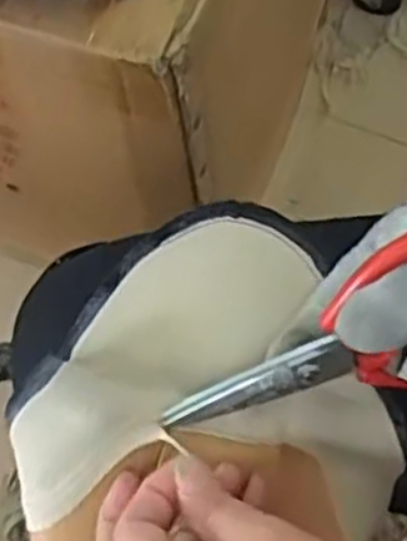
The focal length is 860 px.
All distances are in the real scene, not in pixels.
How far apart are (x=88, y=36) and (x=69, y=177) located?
8.71 inches

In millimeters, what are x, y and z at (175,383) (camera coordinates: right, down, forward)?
(-13, 50, 411)

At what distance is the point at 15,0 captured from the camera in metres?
0.53

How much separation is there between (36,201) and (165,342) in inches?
17.07

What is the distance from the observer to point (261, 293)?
40.4 centimetres

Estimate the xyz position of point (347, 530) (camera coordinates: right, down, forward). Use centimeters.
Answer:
(6.8, 12.0, 43.2)

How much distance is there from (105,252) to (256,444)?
126 millimetres

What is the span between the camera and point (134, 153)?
0.64m

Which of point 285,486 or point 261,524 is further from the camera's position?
point 285,486

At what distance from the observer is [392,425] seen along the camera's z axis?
41.2 centimetres

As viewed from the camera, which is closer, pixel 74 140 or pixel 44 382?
pixel 44 382

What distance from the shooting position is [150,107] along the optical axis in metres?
0.58

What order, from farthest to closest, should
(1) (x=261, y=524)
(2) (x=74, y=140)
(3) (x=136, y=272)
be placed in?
(2) (x=74, y=140)
(3) (x=136, y=272)
(1) (x=261, y=524)

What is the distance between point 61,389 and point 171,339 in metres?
0.05

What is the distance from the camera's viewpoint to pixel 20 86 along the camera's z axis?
1.976 feet

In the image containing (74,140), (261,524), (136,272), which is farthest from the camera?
(74,140)

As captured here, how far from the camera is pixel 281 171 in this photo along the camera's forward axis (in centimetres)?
111.7

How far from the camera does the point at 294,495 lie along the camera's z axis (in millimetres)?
425

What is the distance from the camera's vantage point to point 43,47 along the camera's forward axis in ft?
1.75

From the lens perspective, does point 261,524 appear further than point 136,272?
No

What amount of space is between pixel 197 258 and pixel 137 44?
184 mm

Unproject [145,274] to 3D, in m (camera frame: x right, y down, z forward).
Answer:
(-0.026, 0.001, 0.396)

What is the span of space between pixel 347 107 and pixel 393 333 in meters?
0.89
